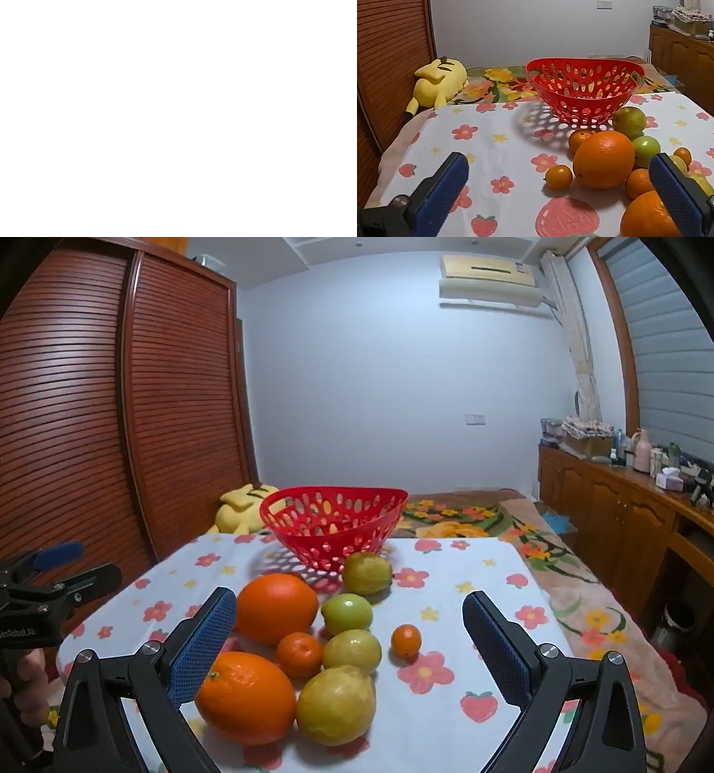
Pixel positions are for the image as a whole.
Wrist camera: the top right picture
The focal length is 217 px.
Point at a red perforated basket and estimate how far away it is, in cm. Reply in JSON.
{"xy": [584, 89], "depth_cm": 54.8}
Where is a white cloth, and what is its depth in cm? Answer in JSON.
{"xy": [505, 210], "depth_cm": 24.5}
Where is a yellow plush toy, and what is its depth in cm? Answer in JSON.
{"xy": [440, 82], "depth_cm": 93.8}
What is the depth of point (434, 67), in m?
1.00
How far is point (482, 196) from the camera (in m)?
0.26
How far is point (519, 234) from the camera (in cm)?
21.2
